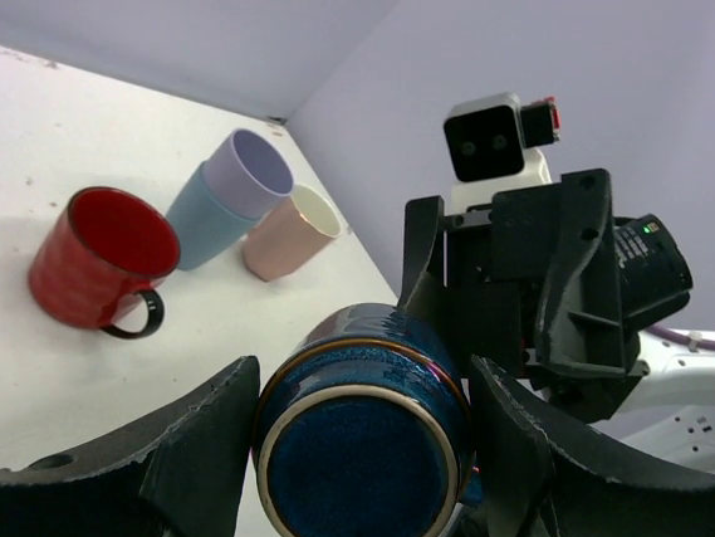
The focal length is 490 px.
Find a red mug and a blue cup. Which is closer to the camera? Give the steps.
Red mug: pixel (111, 248), depth ≈ 42.9 cm
Blue cup: pixel (206, 226), depth ≈ 47.7 cm
Comparison: 42.9 < 47.7
Answer: red mug
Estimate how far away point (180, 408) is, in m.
0.104
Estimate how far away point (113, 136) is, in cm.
55.7
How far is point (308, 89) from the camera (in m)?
0.947
